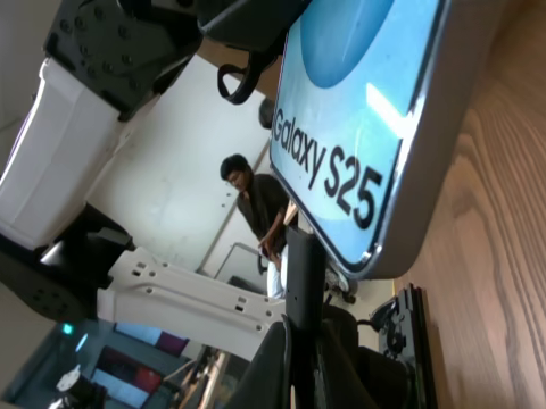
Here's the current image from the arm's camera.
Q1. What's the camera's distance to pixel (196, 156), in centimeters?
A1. Around 308.9 cm.

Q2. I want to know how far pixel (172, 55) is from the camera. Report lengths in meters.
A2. I'd estimate 0.216 m.

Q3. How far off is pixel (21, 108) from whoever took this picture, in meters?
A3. Close to 2.945 m.

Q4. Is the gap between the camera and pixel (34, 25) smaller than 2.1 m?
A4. No.

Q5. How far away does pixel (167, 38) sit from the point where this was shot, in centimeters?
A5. I'd say 20.8 cm.

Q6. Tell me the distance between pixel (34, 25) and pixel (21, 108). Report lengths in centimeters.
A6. 63.6 cm or so.

